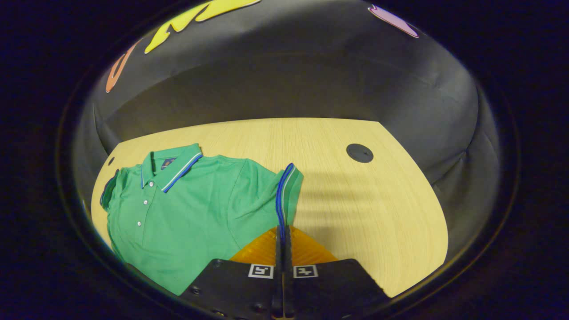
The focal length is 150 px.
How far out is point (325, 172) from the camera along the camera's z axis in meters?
0.210

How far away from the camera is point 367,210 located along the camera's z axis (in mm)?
156

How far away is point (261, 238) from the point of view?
108 millimetres

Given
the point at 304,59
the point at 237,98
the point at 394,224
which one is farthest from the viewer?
the point at 237,98

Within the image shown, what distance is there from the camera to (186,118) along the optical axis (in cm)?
31.1

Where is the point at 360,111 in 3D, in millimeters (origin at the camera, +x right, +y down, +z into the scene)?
(200, -158, 316)

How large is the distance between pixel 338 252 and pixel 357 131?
293mm

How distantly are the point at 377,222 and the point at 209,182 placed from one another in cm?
24.4

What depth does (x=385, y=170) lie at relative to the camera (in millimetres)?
206

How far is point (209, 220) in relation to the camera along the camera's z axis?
0.497 ft

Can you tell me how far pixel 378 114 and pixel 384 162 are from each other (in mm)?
195

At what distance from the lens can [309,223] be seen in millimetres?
152

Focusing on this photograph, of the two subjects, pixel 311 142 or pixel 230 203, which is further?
pixel 311 142

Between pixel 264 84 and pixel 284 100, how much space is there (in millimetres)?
65

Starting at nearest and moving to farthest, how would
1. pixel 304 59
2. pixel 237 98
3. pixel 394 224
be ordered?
pixel 394 224 < pixel 304 59 < pixel 237 98

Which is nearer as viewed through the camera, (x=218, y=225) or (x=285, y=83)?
(x=218, y=225)

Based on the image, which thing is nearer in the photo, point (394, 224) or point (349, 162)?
point (394, 224)

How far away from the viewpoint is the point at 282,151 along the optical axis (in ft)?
0.816

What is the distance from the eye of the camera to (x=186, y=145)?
27.5 centimetres

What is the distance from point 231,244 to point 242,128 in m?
0.274

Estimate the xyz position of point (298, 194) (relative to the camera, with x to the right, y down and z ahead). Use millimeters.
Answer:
(17, 46, 182)

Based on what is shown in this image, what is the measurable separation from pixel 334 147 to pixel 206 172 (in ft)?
0.769

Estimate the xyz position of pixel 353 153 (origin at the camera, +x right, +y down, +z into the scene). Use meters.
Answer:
(0.127, -0.022, 0.243)
